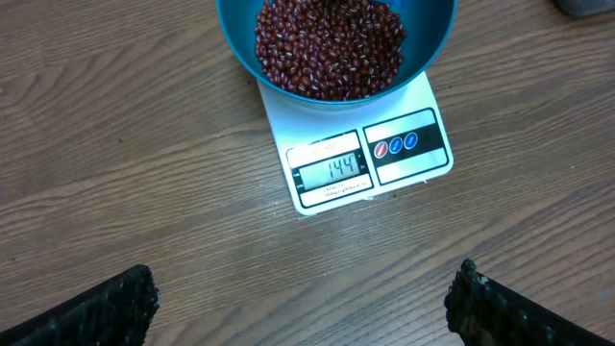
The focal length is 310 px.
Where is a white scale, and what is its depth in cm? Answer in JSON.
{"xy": [359, 152], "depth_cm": 28.4}
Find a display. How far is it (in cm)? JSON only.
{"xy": [336, 168], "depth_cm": 28.3}
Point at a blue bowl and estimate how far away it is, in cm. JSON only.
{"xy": [428, 14], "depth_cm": 23.5}
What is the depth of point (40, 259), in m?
0.292
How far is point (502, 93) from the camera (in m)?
0.308
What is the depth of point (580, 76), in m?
0.309
